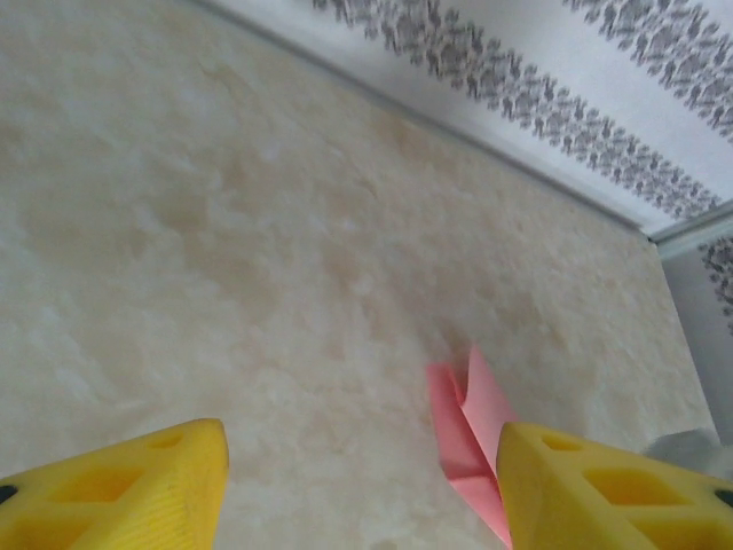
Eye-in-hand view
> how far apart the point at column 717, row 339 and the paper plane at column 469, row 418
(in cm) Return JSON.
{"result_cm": 58.8}
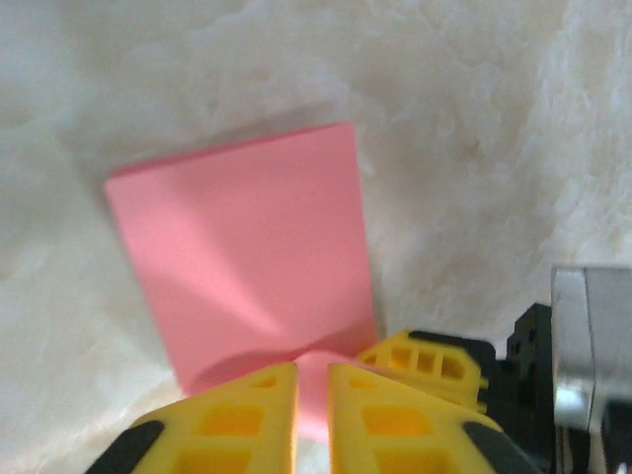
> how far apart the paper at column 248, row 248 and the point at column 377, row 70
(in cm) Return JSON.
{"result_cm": 10.5}
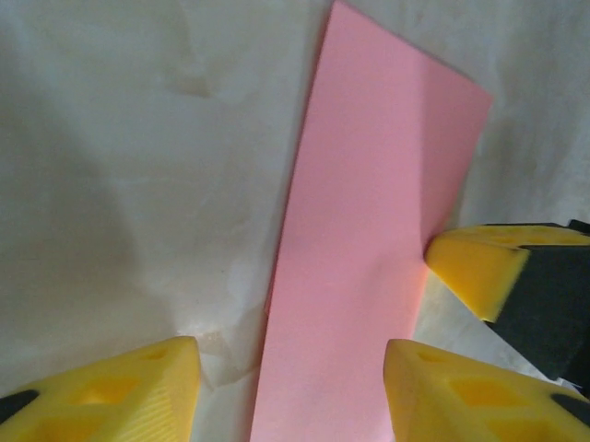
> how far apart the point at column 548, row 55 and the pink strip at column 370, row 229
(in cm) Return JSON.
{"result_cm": 16.6}
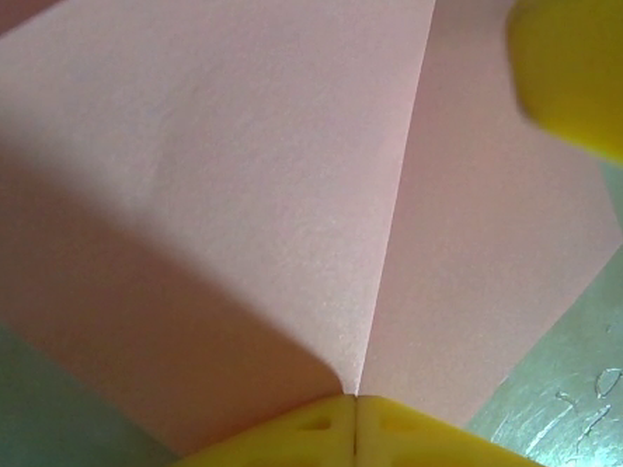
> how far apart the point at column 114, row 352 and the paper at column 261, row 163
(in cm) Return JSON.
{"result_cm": 3.3}
